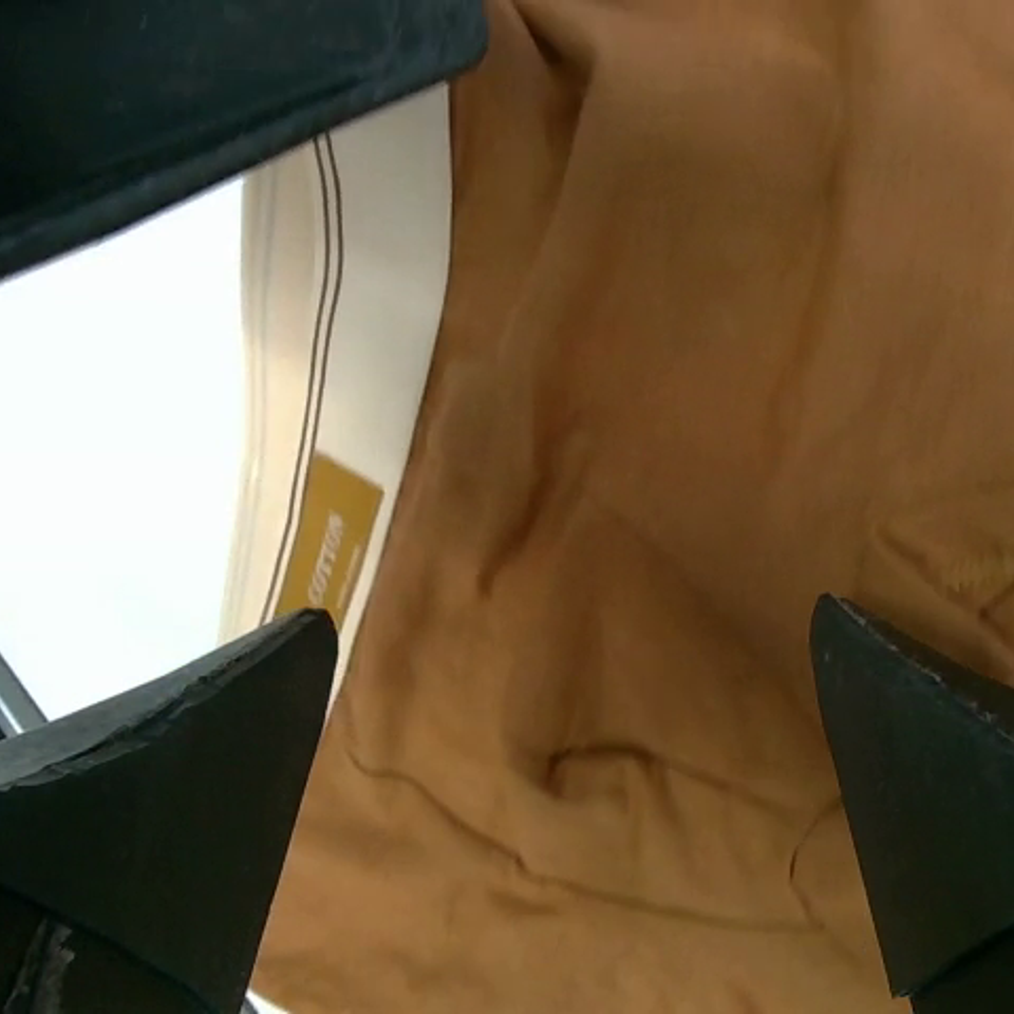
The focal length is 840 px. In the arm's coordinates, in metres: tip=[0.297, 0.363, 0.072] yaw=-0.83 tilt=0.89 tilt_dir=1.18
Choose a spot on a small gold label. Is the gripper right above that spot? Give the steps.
Small gold label: pixel (326, 554)
Where the gripper would land: (656, 585)
Error right in the picture ≈ -0.098 m
Error up in the picture ≈ 0.001 m
Picture right, in the arm's axes = (cos(yaw), sin(yaw)) = (cos(-0.83), sin(-0.83)) = (0.675, -0.738)
Picture up, in the arm's axes = (-sin(yaw), cos(yaw)) = (0.738, 0.675)
Move = error right × picture right + error up × picture up = -0.098 × (0.675, -0.738) + 0.001 × (0.738, 0.675) = (-0.065, 0.073) m
Target = tip + move = (0.297, 0.363) + (-0.065, 0.073) = (0.232, 0.436) m
Distance to move = √((-0.065)² + 0.073²) = 0.098 m
Lined up (within 0.02 m)? 0.098 ≥ 0.02, so no
